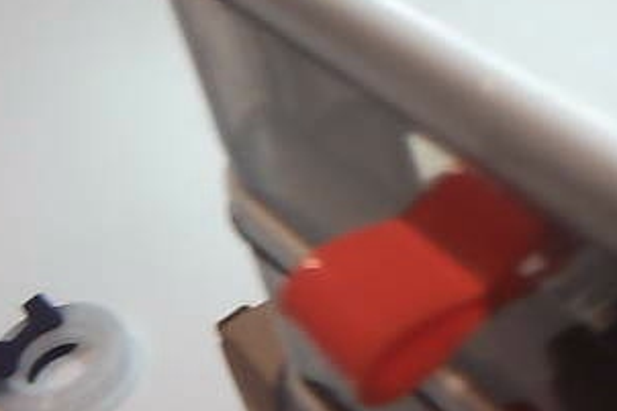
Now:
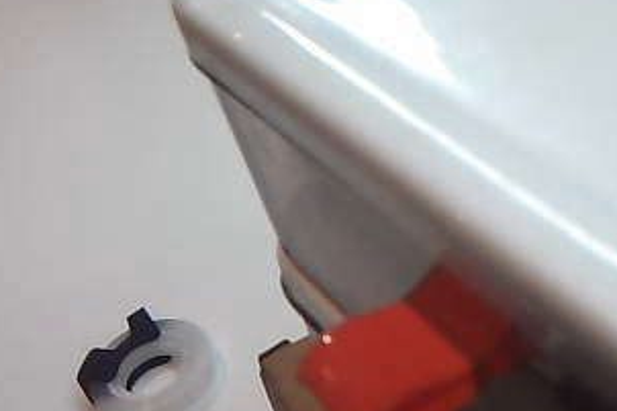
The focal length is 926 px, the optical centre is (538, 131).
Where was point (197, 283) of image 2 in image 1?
[94, 264]
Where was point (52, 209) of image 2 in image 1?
out of view
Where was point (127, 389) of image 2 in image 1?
[29, 383]
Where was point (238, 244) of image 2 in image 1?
[137, 220]
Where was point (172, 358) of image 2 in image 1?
[78, 347]
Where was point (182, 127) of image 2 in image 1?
[53, 99]
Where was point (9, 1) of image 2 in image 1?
out of view
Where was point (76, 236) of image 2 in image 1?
out of view
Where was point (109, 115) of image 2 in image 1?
out of view
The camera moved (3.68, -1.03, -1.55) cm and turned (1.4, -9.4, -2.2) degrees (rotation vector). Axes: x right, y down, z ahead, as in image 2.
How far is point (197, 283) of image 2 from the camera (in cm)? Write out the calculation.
Match in image 1: (94, 264)
Lens distortion: small
Without the rotation = (94, 264) rotated by (-1.4, 9.4, 2.2) degrees = (263, 265)
Parallax in x = 263 - 197 = 66 px
Pixels from centre = 263 - 538 = -275 px
Depth = (focal length * move right - pixels from centre * move ahead) / parallax = (926 * 3.68 - (-275) * (-1.55)) / 66 = (3407.68 - 426.25) / 66 = 2981.43 / 66 = 45.2 cm
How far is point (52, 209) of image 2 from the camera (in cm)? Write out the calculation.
Match in image 1: out of view, so can't triangulate
Estimated depth ~ 50.4 cm
